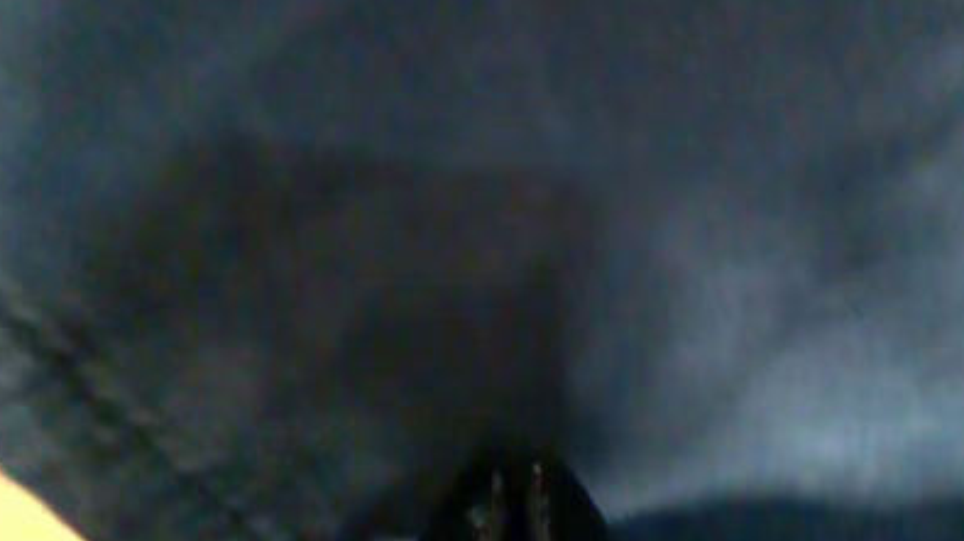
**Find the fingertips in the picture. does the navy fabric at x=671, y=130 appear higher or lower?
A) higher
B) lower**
A

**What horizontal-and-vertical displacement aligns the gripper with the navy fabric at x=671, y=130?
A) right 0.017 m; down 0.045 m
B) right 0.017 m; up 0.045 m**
B

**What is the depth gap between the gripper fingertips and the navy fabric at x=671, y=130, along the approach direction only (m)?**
0.007 m.

